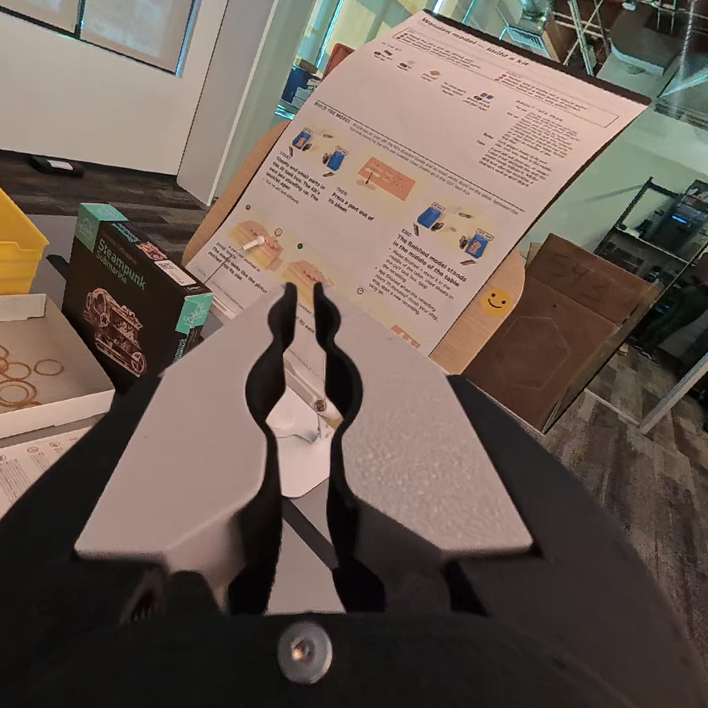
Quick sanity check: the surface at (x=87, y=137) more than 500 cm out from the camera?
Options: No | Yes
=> No
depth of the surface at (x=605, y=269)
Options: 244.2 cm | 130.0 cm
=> 244.2 cm
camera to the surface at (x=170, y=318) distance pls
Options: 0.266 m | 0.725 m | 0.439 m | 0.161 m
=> 0.439 m
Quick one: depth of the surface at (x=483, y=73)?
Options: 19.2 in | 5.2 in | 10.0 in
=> 19.2 in
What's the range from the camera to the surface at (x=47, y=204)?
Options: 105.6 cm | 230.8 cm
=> 230.8 cm
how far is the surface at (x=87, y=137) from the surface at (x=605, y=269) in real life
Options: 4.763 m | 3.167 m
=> 3.167 m
